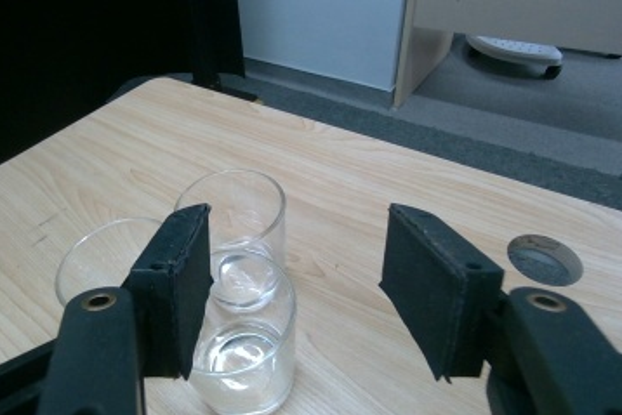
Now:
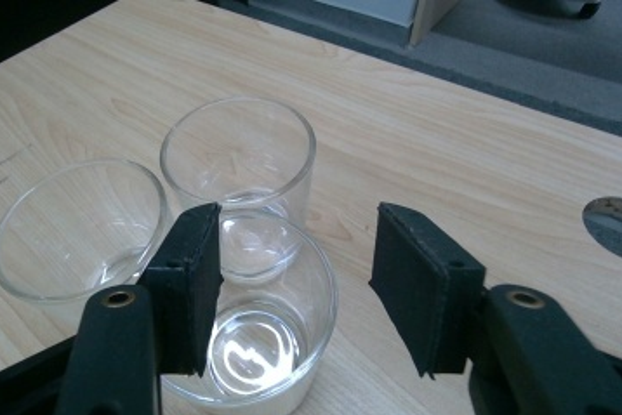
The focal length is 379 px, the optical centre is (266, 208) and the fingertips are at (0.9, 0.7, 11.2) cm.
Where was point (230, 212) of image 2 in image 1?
[225, 252]
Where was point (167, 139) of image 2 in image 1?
[178, 202]
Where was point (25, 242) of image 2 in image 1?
[62, 287]
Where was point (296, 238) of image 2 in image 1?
[277, 275]
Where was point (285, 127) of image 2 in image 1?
[269, 189]
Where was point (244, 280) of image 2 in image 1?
[237, 309]
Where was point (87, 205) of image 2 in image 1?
[113, 256]
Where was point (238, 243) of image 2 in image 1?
[234, 282]
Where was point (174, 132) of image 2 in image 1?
[183, 196]
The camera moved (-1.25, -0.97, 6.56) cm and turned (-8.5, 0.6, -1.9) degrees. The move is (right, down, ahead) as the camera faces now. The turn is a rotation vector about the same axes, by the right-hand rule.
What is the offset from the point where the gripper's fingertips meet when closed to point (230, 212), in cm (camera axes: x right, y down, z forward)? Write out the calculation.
In image 1: (225, 252)
Lens distortion: small
Without the rotation = (225, 252) rotated by (8.5, -0.6, 1.9) degrees = (221, 194)
Parallax in y = 194 - 212 = -18 px
Pixels from centre = 194 - 208 = -14 px
Depth = (focal length × move down - pixels from centre × move ahead) / parallax = (379 × (-0.97) - (-14) × 6.56) / (-18) = (-367.63 - (-91.84)) / (-18) = -275.79 / (-18) = 15.3 cm
Right of the camera = (x - centre x) × depth / focal length = (230 - 266) × 15.3 / 379 = -1.5 cm
Down from the camera = (y - centre y) × depth / focal length = (212 - 208) × 15.3 / 379 = 0.2 cm
From the fingertips = (right, down, depth) - fingertips = (-1.5, 0.2, 15.3) - (0.9, 0.7, 11.2) = (-2.4, -0.5, 4.1) cm
Between the fingers? no
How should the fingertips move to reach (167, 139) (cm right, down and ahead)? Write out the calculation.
In image 1: (178, 202)
Lens distortion: small
Without the rotation = (178, 202) rotated by (8.5, -0.6, 1.9) degrees = (174, 142)
Parallax in x = 174 - 167 = 7 px, too small to triangulate
Depth by eye ≈ 18.4 cm
Right of the camera = (x - centre x) × depth / focal length = (167 - 266) × 18.4 / 379 = -4.8 cm
Down from the camera = (y - centre y) × depth / focal length = (139 - 208) × 18.4 / 379 = -3.3 cm
From the fingertips = (right, down, depth) - fingertips = (-4.8, -3.3, 18.4) - (0.9, 0.7, 11.2) = (-5.7, -4.0, 7.2) cm
Between the fingers? no
